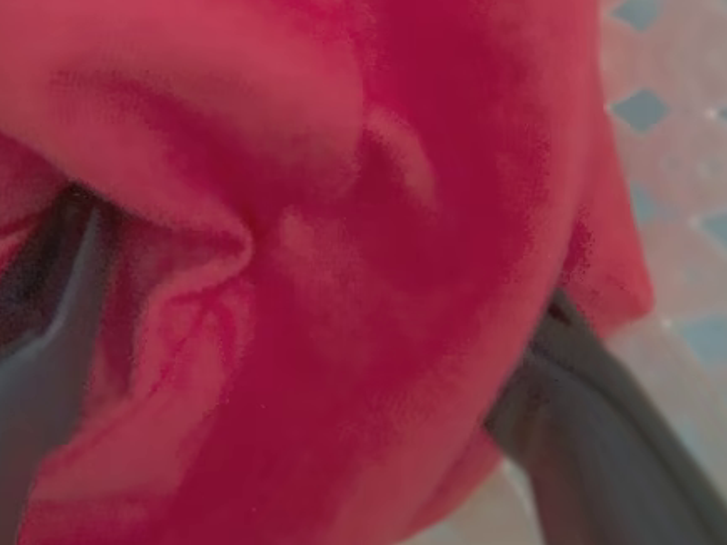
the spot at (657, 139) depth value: 0.104 m
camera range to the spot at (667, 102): 0.103 m
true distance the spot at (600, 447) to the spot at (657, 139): 0.044 m
